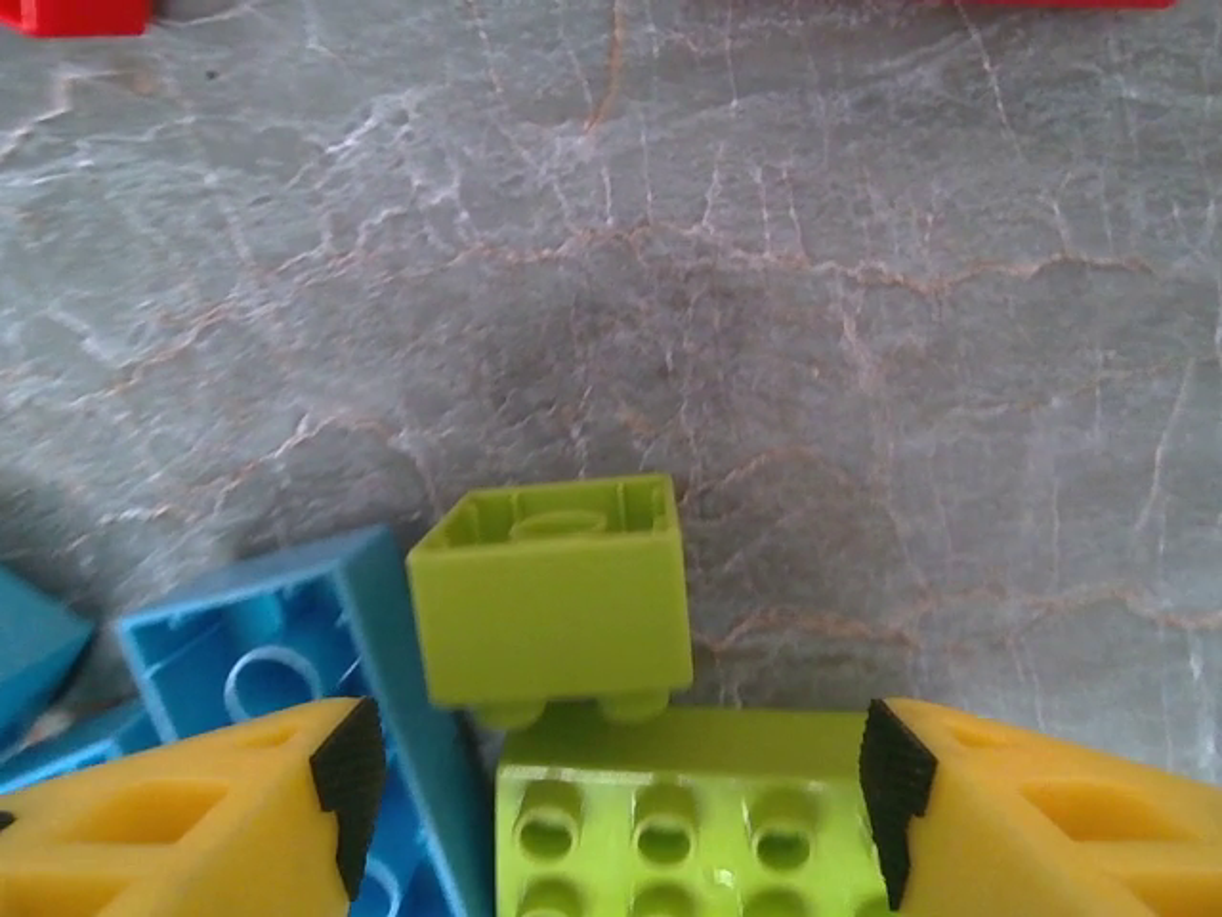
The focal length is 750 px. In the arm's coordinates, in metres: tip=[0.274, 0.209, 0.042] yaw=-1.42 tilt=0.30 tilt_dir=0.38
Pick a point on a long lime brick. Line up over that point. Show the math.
Long lime brick: pixel (669, 822)
Spot straight below the gripper: (621, 733)
Offset right in the image: about 0.007 m
Offset up in the image: about -0.016 m
Image right, in the arm's axes = (cos(yaw), sin(yaw)) = (cos(-1.42), sin(-1.42)) = (0.150, -0.989)
Image up, in the arm's axes = (-sin(yaw), cos(yaw)) = (0.989, 0.150)
Move = offset right * image right + offset up * image up = 0.007 * (0.150, -0.989) + (-0.016) * (0.989, 0.150) = (-0.015, -0.009) m
Target = tip + move = (0.274, 0.209) + (-0.015, -0.009) = (0.259, 0.200) m
Length of the move = sqrt((-0.015)^2 + (-0.009)^2) = 0.017 m
Lined up to begin with (within 0.02 m)? 0.017 < 0.02, so yes
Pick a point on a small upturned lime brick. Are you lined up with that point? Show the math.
Small upturned lime brick: pixel (554, 593)
Spot straight below the gripper: (621, 733)
Offset right in the image: about -0.007 m
Offset up in the image: about 0.020 m
Image right, in the arm's axes = (cos(yaw), sin(yaw)) = (cos(-1.42), sin(-1.42)) = (0.150, -0.989)
Image up, in the arm's axes = (-sin(yaw), cos(yaw)) = (0.989, 0.150)
Move = offset right * image right + offset up * image up = -0.007 * (0.150, -0.989) + 0.020 * (0.989, 0.150) = (0.019, 0.010) m
Target = tip + move = (0.274, 0.209) + (0.019, 0.010) = (0.293, 0.219) m
Length of the move = sqrt(0.019^2 + 0.010^2) = 0.021 m
Lined up (within 0.02 m)? 0.021 >= 0.02, so no
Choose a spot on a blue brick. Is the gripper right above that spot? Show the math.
Blue brick: pixel (287, 669)
Spot straight below the gripper: (621, 733)
Offset right in the image: about -0.047 m
Offset up in the image: about 0.004 m
Image right, in the arm's axes = (cos(yaw), sin(yaw)) = (cos(-1.42), sin(-1.42)) = (0.150, -0.989)
Image up, in the arm's axes = (-sin(yaw), cos(yaw)) = (0.989, 0.150)
Move = offset right * image right + offset up * image up = -0.047 * (0.150, -0.989) + 0.004 * (0.989, 0.150) = (-0.003, 0.047) m
Target = tip + move = (0.274, 0.209) + (-0.003, 0.047) = (0.271, 0.256) m
Length of the move = sqrt((-0.003)^2 + 0.047^2) = 0.047 m
Lined up (within 0.02 m)? 0.047 >= 0.02, so no
